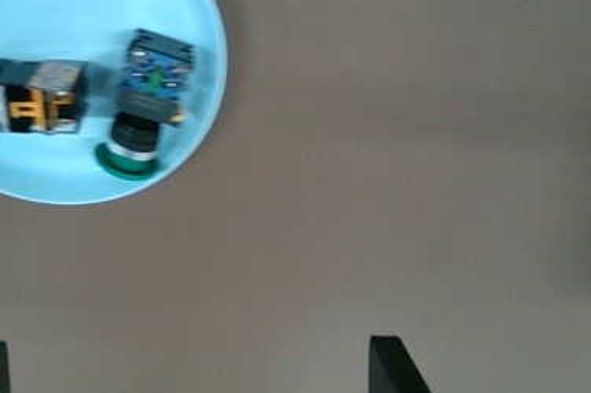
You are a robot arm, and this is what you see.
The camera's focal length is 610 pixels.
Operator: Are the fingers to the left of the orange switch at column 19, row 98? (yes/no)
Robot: no
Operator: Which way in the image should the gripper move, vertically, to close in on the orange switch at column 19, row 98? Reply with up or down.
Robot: up
